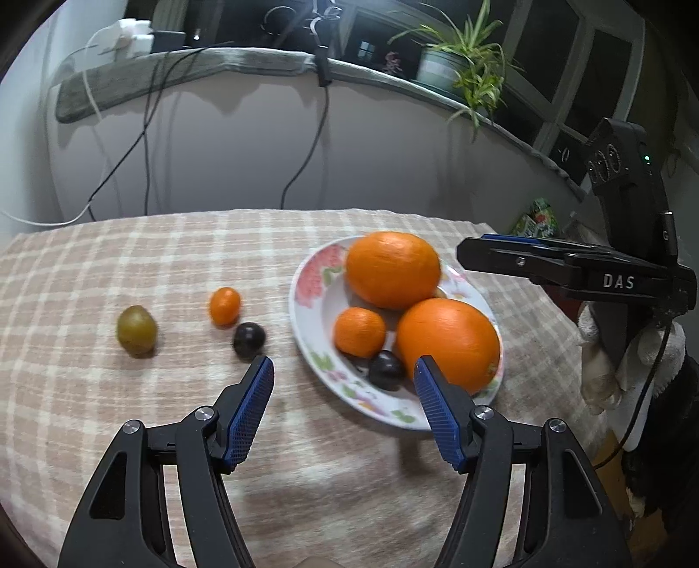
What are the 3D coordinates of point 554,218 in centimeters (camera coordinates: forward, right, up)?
(61.8, 64.4, 22.0)

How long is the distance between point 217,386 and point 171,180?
38.1 cm

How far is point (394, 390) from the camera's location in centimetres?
16.8

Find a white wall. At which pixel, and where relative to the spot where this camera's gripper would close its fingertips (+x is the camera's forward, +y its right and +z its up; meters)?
[245, 144], offset (0.231, -0.157, 0.266)

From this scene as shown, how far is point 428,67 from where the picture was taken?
0.398 m

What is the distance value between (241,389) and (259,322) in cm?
10.9

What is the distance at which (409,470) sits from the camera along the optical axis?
0.139 m

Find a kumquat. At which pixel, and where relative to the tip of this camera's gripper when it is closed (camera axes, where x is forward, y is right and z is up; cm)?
(224, 306), offset (4.3, -8.3, 2.4)

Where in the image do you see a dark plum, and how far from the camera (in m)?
(249, 340), 0.160 m

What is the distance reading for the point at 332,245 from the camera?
22.5 centimetres

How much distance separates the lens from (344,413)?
161mm

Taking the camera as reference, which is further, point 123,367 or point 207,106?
point 207,106

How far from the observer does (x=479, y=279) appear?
315 mm

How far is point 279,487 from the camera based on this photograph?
0.116 m

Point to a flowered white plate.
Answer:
[313, 306]

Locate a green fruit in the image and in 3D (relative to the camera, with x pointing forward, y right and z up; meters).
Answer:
(136, 330), at (0.133, -0.133, -0.026)

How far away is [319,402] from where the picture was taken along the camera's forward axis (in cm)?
16.4

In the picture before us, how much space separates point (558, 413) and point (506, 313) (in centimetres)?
13.9

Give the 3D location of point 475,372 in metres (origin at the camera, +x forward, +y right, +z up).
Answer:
(0.134, 0.074, -0.046)

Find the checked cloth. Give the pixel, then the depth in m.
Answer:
(175, 245), 0.222 m

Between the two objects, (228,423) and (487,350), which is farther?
(487,350)

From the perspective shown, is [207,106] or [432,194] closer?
[207,106]

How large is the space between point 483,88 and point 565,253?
1.203 feet
